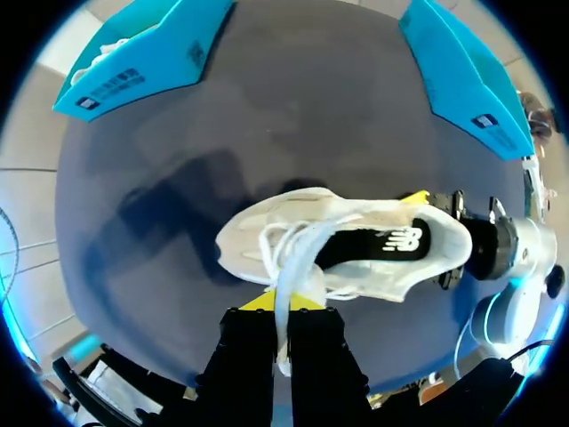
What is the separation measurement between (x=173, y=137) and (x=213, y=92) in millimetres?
92

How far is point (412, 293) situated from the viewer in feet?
0.807

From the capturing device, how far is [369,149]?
0.756 feet

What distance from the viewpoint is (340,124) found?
22.8cm

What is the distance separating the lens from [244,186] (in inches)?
9.31

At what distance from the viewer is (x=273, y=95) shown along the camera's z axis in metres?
0.226

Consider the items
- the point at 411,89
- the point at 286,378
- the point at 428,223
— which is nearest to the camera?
the point at 428,223

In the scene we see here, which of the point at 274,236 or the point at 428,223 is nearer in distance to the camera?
the point at 274,236

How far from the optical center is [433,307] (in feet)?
0.815

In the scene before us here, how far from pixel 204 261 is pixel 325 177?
0.202 meters

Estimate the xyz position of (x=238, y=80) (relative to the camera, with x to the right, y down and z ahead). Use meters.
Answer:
(-0.067, -0.208, 0.223)

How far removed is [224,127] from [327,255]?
21.5 cm

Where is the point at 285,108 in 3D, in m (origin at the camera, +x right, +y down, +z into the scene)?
(0.004, -0.149, 0.227)

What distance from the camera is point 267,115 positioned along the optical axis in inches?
8.99

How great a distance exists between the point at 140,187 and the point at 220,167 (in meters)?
0.146

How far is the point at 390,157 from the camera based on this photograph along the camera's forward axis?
23.1cm

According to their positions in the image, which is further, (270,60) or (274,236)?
(270,60)
